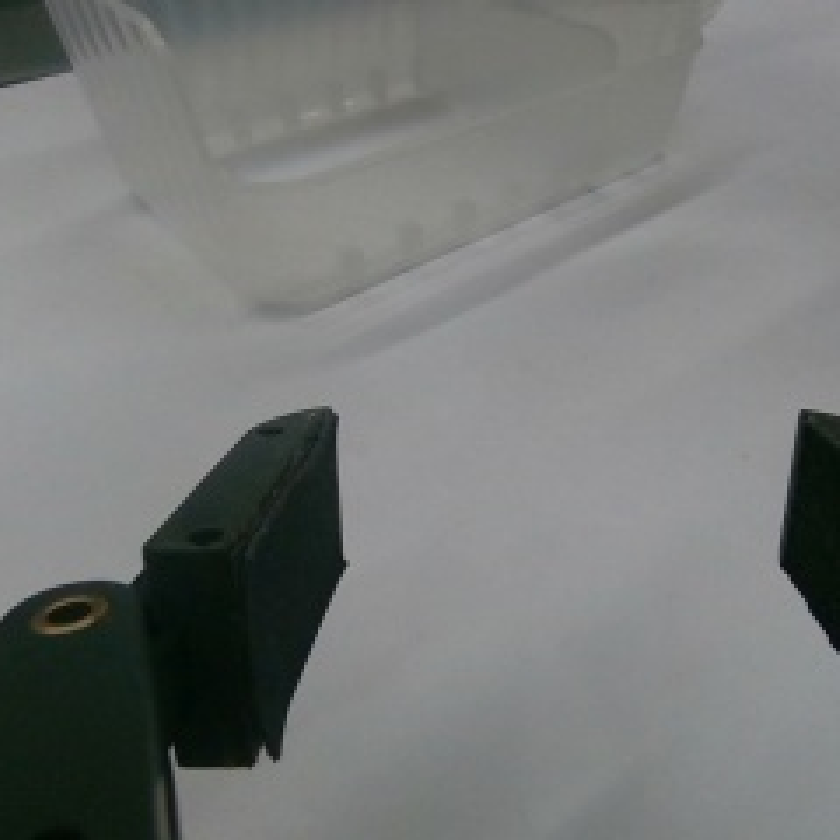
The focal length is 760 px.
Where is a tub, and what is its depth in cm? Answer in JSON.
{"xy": [393, 124], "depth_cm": 36.7}
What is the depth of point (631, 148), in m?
0.330
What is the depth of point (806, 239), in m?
0.309
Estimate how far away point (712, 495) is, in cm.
21.2
